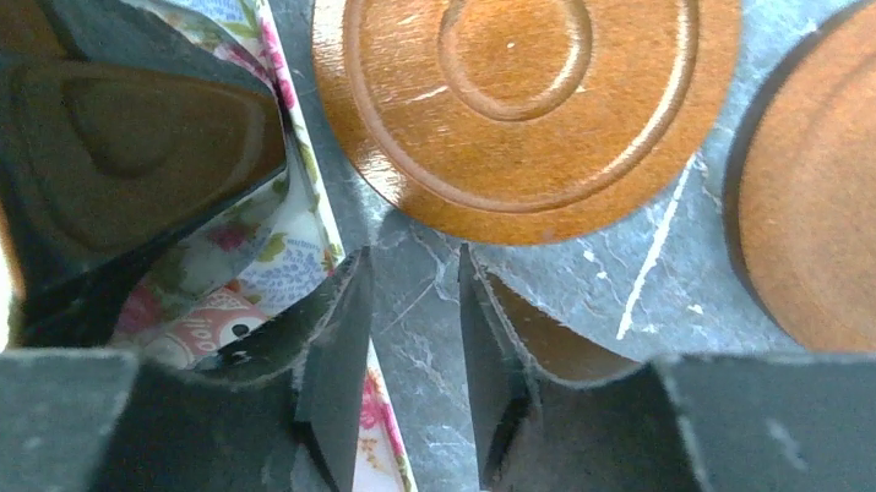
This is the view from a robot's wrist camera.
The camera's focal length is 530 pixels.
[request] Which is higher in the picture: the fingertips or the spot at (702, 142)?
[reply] the spot at (702, 142)
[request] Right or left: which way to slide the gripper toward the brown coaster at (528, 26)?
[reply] right
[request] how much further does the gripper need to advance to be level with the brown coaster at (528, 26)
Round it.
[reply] 4 centimetres
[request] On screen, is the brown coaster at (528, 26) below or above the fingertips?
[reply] above
